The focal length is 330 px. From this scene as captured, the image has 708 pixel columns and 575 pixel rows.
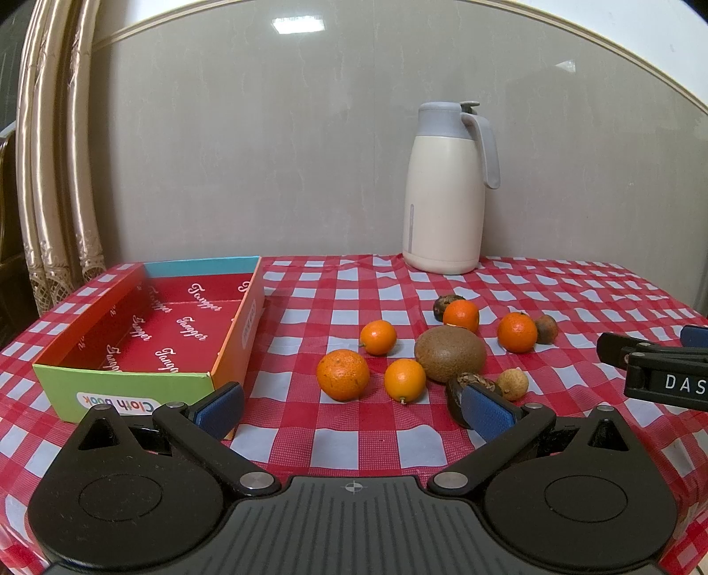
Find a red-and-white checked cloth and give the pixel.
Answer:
(354,283)

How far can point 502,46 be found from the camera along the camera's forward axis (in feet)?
1.455

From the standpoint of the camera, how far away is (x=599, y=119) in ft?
1.594

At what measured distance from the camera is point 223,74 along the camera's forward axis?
0.473 m

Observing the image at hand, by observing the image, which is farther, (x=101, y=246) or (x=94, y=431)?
(x=101, y=246)

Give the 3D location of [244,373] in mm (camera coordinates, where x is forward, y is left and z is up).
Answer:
(257, 90, -56)

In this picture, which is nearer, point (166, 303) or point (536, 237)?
point (166, 303)

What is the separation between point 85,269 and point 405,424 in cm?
69.7

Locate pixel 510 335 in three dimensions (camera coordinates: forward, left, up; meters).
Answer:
(0.292, -0.149, -0.028)

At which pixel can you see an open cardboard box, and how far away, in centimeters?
(146, 336), 31.3 centimeters

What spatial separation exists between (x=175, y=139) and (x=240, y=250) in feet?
0.880

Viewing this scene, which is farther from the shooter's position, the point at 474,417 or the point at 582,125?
the point at 582,125

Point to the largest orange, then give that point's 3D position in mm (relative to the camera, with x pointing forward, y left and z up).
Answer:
(343, 374), at (233, 8, -49)

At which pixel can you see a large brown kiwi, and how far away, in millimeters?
[448, 353], 247 millimeters

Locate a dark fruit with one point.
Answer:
[456, 393]

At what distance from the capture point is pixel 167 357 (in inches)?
11.07

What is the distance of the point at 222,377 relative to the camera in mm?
195

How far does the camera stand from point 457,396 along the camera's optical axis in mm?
217

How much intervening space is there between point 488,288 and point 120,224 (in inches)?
29.12

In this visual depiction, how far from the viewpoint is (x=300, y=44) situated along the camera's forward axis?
17.95 inches

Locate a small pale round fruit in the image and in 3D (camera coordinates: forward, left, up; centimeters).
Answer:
(512,383), at (23.0, -12.1, -6.0)

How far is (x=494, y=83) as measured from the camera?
1.573 ft

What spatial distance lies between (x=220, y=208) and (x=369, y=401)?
1.655 ft
